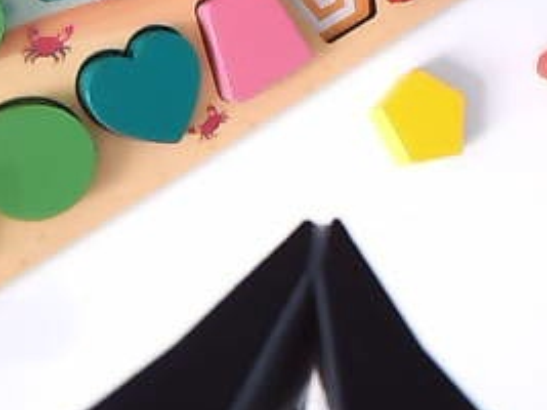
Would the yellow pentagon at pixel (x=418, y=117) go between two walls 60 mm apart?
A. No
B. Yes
B
